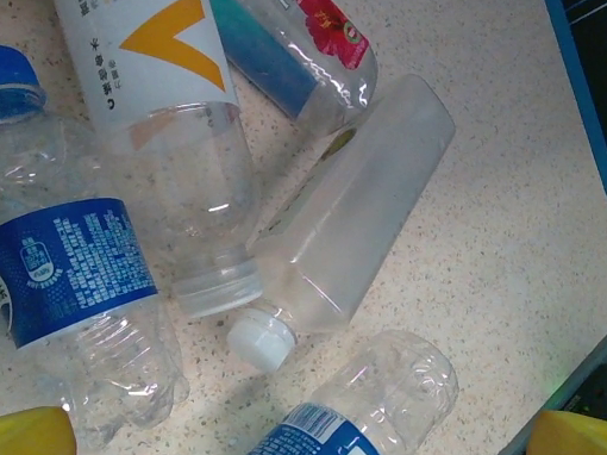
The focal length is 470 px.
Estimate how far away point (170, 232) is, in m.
0.205
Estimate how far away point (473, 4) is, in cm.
45.4
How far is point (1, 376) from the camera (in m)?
0.190
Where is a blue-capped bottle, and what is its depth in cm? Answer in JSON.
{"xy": [58, 253], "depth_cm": 15.8}
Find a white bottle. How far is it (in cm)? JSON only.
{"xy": [323, 250], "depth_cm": 22.7}
